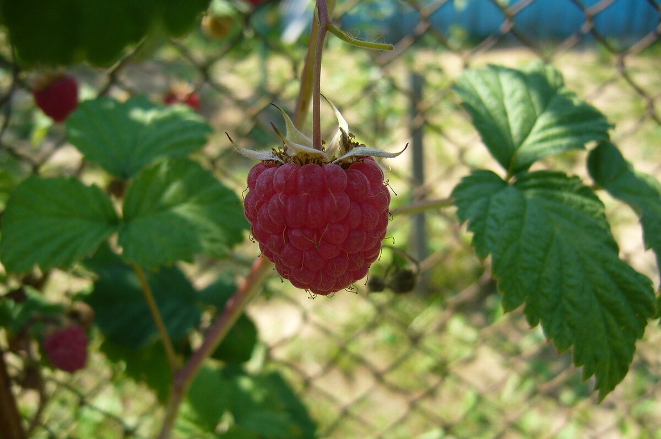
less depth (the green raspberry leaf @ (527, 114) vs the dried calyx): dried calyx
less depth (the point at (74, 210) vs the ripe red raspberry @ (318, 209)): ripe red raspberry @ (318, 209)
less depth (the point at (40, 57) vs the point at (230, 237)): point at (40, 57)
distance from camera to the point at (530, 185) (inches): 5
